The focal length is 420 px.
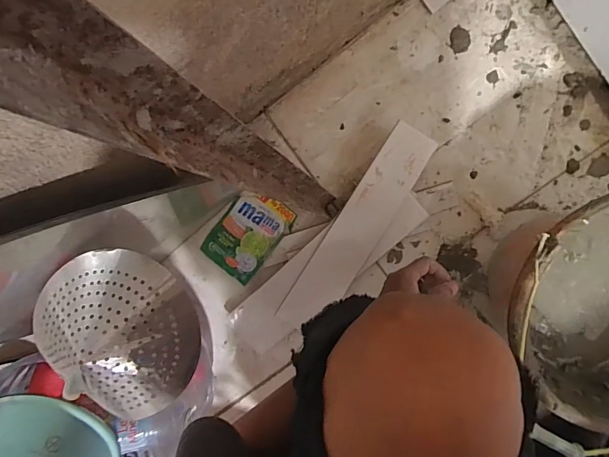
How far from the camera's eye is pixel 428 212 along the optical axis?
64.6 cm

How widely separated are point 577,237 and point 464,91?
10.18 inches

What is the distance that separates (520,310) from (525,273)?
42 mm

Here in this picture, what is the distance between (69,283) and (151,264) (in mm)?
85

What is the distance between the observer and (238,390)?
2.353 feet

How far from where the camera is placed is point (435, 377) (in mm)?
240

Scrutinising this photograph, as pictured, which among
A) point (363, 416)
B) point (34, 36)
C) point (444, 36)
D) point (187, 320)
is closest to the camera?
point (34, 36)

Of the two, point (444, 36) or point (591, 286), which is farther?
point (444, 36)

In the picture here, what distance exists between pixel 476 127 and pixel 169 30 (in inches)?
18.92

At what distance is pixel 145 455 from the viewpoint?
0.558 metres

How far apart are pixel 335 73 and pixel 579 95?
36.2 cm

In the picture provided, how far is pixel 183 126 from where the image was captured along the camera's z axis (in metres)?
0.185

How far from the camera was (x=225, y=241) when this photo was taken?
67.0 centimetres

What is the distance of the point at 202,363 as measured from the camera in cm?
59.4

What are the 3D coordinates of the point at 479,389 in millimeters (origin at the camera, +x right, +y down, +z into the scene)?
(97, 89, 232)

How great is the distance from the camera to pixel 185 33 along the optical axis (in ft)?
1.107

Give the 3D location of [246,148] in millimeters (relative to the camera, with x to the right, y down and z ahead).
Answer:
(-36, -49, 255)

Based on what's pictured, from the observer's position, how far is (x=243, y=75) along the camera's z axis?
0.498 meters

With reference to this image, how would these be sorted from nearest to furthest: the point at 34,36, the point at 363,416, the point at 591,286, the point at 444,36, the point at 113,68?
the point at 34,36 → the point at 113,68 → the point at 363,416 → the point at 591,286 → the point at 444,36

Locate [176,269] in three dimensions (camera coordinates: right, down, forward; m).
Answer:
(-0.212, 0.069, 0.689)

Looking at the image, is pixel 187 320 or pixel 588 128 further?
pixel 588 128

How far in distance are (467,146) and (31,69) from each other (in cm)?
62.1

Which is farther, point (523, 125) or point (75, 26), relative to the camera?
point (523, 125)
